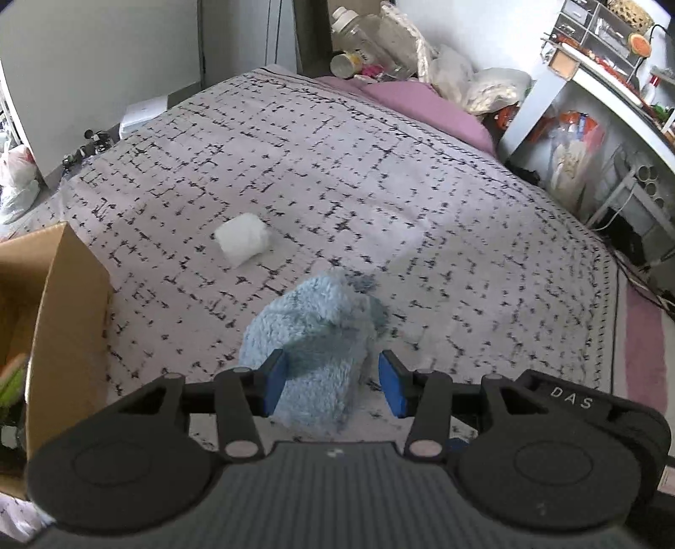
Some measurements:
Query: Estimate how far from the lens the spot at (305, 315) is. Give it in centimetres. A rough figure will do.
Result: 15 cm
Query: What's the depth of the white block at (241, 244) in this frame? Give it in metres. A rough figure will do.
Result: 0.26 m
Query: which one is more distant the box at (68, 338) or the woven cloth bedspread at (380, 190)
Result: the woven cloth bedspread
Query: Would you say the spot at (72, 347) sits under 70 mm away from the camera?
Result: no
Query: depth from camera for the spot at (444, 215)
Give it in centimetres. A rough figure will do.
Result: 33 cm
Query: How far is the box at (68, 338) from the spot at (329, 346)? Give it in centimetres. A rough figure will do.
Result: 18 cm
